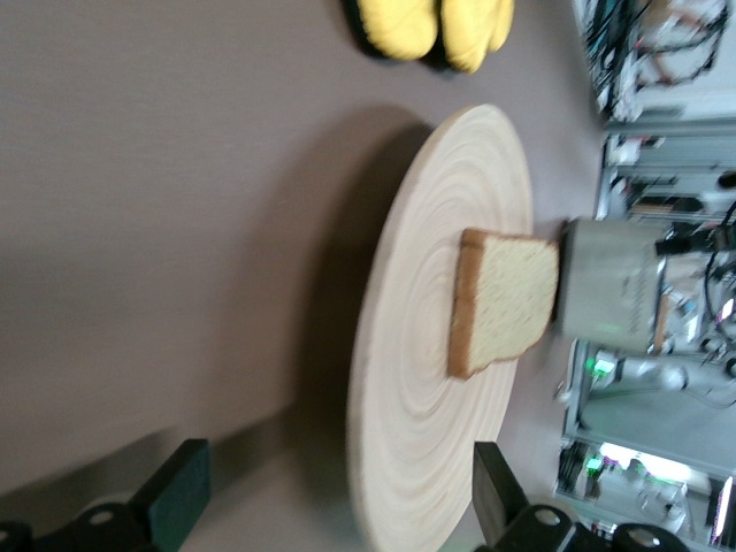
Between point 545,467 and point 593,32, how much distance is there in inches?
38.14

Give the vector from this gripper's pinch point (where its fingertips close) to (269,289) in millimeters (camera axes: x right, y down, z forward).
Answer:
(-33, -59, 24)

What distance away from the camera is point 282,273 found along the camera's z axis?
193 mm

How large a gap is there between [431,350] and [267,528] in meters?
0.15

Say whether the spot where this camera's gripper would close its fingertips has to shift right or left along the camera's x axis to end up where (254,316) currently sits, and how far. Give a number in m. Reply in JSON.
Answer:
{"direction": "left", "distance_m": 0.038}

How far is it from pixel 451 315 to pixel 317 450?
135 millimetres

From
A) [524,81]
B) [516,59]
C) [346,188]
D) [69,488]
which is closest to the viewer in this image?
[69,488]

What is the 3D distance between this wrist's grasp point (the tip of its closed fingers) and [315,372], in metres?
0.06

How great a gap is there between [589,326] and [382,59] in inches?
30.00

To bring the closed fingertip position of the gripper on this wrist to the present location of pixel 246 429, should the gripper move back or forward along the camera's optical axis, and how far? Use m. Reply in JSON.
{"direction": "forward", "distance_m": 0.022}

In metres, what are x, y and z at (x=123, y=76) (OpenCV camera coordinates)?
(-0.071, -0.059, 0.126)

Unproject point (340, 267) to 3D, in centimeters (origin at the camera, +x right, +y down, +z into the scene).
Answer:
(-1.6, -0.7, 22.8)

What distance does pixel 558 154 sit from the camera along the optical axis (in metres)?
0.72

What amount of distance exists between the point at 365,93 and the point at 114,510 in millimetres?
204

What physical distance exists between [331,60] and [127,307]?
14.1cm

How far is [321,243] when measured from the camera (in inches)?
8.38

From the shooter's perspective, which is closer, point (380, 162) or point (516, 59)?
point (380, 162)

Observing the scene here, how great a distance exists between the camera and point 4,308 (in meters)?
0.11

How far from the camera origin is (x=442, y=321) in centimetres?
30.8

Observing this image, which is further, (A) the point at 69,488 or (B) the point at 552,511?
(A) the point at 69,488

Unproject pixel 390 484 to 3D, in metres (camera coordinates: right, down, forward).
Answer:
(0.011, 0.115, 0.250)

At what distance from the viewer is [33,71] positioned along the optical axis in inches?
4.27

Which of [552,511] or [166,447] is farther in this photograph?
[166,447]

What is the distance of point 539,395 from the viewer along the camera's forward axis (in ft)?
2.83

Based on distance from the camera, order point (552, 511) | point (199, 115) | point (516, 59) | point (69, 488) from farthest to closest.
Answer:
point (516, 59), point (199, 115), point (69, 488), point (552, 511)

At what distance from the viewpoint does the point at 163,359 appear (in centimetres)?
14.9

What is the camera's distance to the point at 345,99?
0.22 meters
